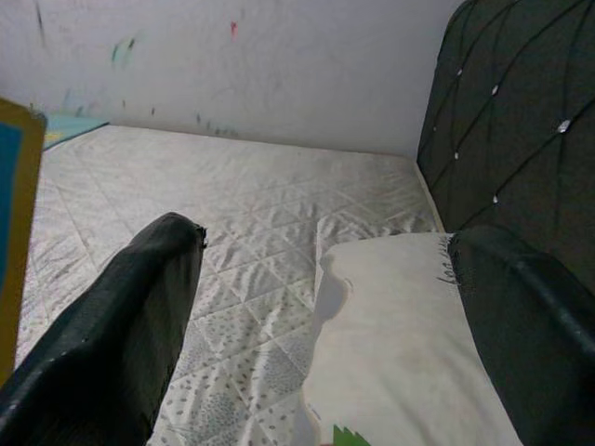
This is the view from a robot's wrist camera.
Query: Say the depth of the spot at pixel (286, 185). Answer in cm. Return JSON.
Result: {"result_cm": 113.6}
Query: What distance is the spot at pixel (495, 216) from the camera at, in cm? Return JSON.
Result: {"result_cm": 70.5}
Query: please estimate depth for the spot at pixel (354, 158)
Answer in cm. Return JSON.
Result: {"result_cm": 135.0}
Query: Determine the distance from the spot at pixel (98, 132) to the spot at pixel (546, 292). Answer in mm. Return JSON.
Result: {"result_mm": 1617}
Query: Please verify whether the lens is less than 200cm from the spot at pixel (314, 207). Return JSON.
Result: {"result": true}
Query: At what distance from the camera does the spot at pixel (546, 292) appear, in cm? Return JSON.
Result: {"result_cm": 6.7}
